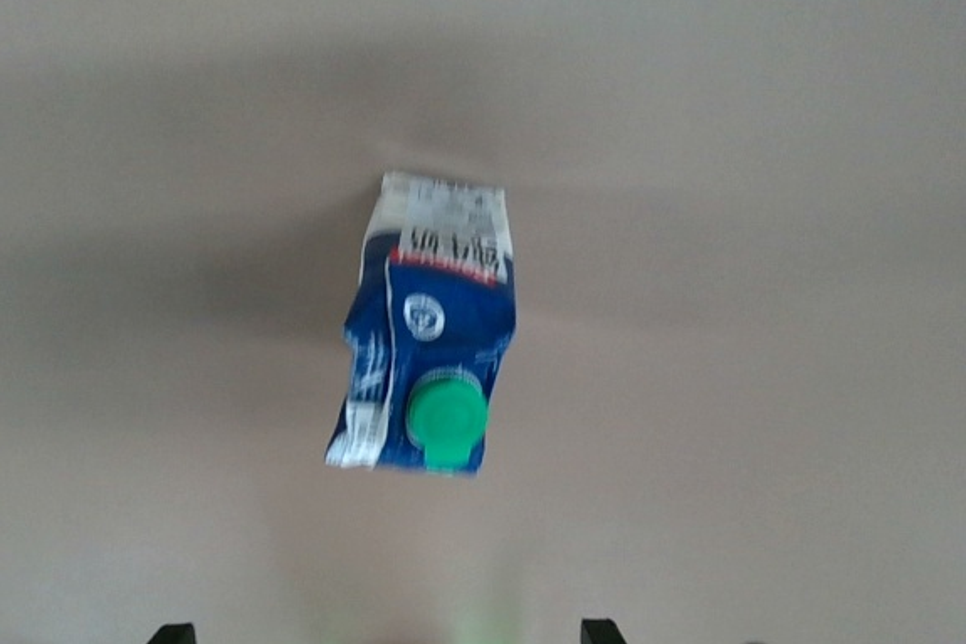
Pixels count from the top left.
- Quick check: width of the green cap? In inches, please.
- Around 1.2 inches
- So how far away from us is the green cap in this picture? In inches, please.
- Around 10.0 inches
